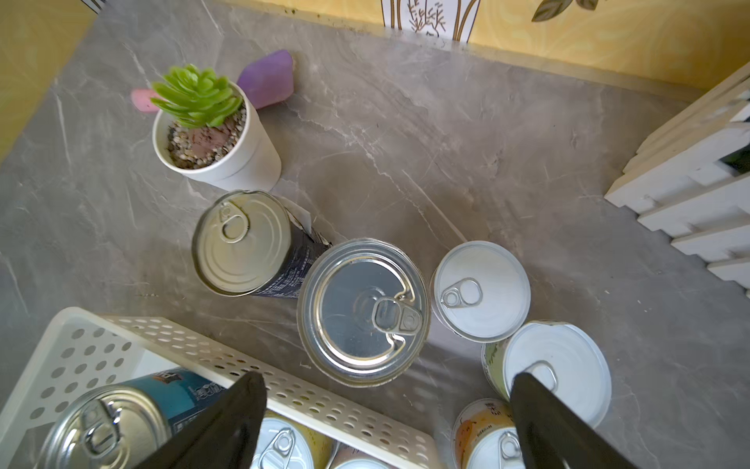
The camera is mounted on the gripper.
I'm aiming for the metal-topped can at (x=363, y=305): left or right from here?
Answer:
left
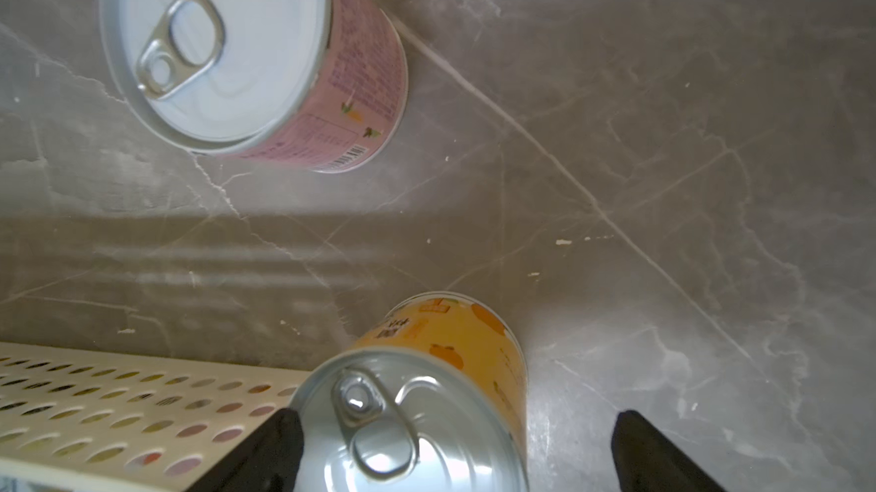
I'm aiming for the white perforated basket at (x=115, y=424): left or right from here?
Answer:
left
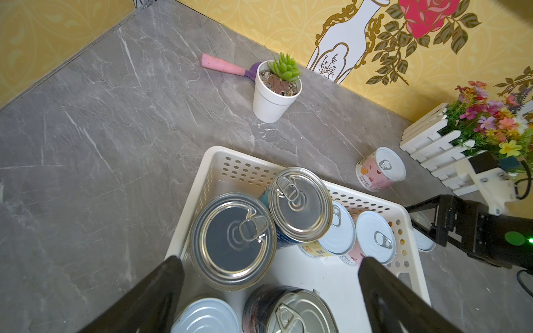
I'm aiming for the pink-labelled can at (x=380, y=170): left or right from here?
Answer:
right
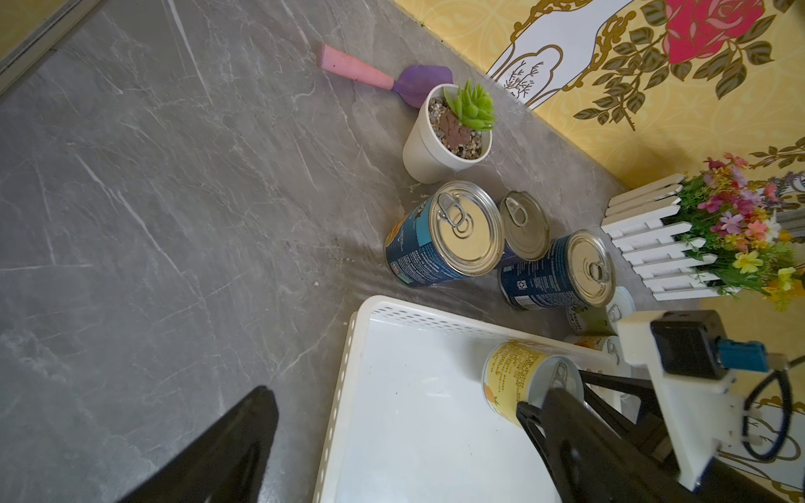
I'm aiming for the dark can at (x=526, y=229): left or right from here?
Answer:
right
